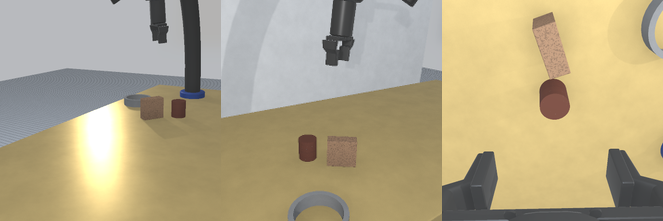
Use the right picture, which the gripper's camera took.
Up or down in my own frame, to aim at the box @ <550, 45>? up
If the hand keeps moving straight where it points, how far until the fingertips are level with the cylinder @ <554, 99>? 17.4 centimeters
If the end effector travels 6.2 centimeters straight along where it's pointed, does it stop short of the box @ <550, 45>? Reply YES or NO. YES
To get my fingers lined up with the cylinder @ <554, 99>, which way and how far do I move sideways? right by 0.6 centimeters
